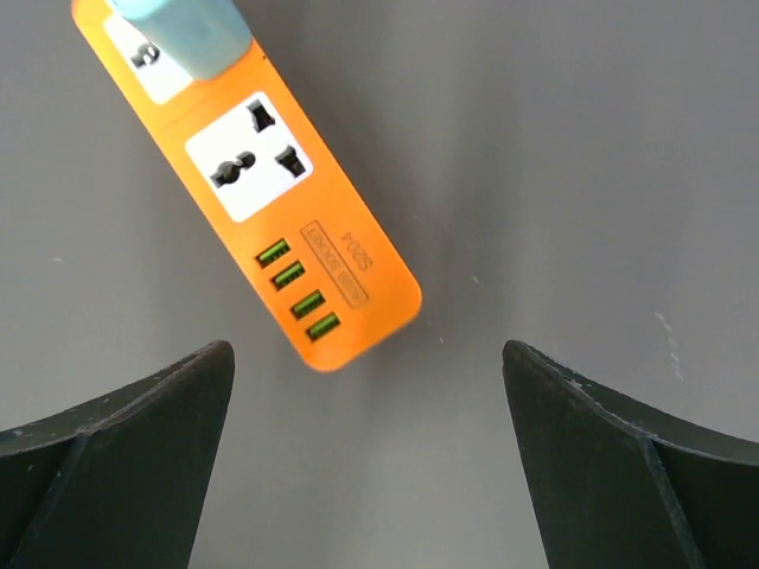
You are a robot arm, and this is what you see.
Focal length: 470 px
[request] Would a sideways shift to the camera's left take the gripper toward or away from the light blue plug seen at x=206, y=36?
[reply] Toward
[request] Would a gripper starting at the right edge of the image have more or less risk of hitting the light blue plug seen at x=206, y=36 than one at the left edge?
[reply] Less
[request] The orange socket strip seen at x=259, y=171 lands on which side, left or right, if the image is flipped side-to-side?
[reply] Right
